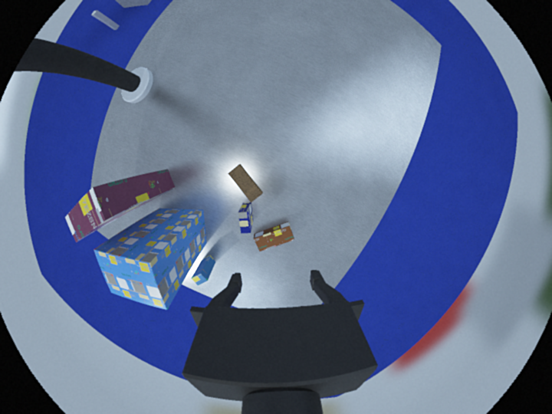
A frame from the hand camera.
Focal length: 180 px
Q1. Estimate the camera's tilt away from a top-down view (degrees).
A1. 16

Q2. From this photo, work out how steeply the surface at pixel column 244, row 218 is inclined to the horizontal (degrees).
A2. 0

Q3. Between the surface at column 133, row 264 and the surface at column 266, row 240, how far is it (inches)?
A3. 10.0

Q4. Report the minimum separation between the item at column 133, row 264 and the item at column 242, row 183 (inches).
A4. 3.8

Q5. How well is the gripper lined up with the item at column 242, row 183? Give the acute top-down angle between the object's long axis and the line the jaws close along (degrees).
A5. 55

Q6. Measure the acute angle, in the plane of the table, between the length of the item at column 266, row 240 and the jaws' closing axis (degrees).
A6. 18

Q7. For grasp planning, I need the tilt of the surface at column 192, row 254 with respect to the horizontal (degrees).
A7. 90

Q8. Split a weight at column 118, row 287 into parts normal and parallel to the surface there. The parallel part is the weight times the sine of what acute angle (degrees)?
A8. 0

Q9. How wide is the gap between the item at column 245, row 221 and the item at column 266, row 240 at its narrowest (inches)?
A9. 1.1

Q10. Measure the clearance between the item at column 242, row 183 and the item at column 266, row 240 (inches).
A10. 2.8

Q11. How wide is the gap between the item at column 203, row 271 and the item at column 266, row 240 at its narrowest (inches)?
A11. 4.6

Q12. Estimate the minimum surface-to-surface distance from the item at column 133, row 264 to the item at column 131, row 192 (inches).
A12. 1.0

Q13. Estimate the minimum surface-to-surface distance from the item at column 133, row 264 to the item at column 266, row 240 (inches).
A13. 4.4

